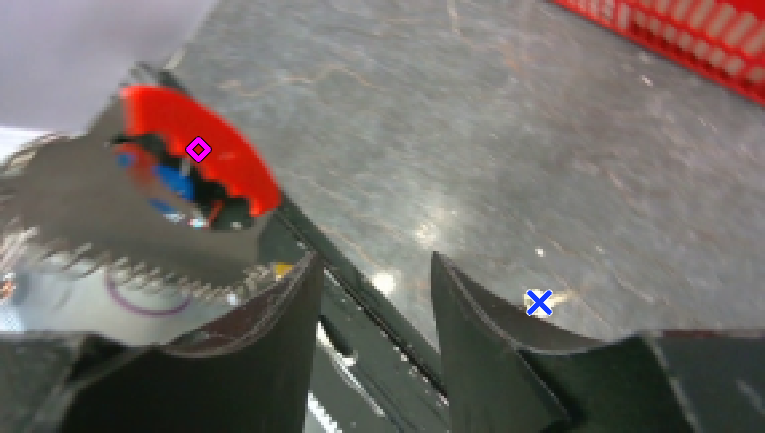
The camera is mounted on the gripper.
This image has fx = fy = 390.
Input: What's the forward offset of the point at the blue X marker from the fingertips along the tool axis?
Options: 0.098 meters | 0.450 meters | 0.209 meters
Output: 0.098 meters
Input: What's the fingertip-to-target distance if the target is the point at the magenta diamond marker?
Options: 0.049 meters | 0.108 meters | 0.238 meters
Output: 0.108 meters
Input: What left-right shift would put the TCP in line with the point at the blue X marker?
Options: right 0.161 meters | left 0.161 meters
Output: right 0.161 meters
